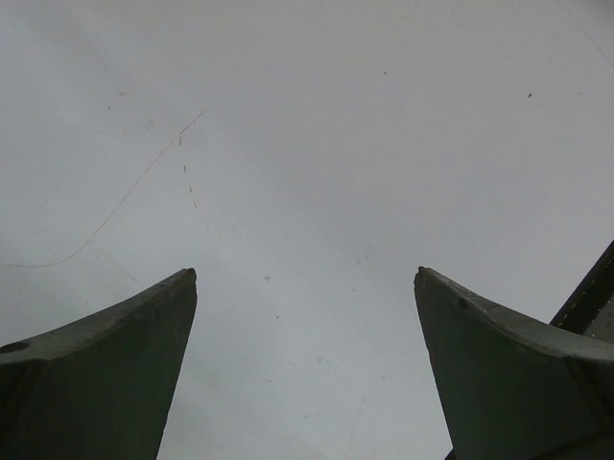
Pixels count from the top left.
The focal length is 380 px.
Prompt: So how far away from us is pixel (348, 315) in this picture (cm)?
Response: about 27.7 cm

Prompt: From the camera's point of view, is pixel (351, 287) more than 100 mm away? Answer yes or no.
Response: yes

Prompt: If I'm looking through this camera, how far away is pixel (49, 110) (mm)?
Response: about 250 mm

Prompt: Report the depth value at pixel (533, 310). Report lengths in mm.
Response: about 300 mm

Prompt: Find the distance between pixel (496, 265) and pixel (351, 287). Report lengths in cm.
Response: about 12.0 cm

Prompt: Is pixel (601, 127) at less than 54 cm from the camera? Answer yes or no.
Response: yes

